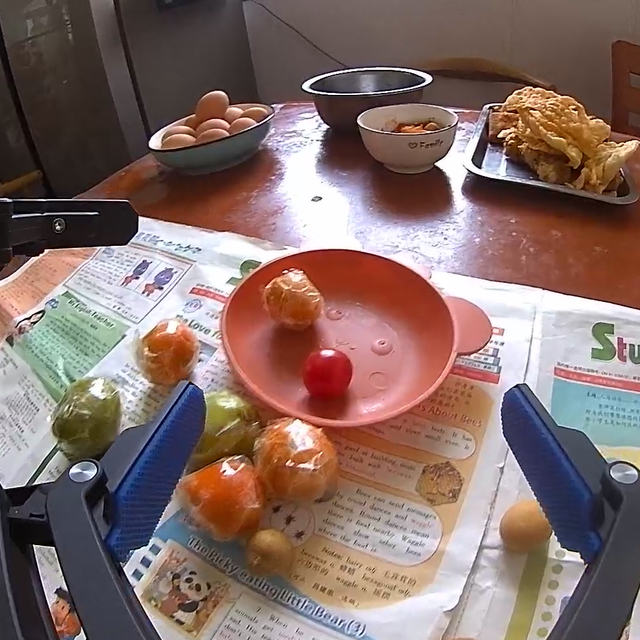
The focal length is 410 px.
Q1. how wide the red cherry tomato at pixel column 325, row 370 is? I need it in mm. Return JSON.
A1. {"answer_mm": 28}

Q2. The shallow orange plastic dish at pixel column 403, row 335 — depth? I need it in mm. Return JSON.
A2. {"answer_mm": 261}

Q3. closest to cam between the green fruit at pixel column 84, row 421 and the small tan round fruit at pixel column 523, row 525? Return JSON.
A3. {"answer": "small tan round fruit"}

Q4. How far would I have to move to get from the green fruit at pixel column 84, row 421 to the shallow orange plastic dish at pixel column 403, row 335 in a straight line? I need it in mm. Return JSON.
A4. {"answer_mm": 208}

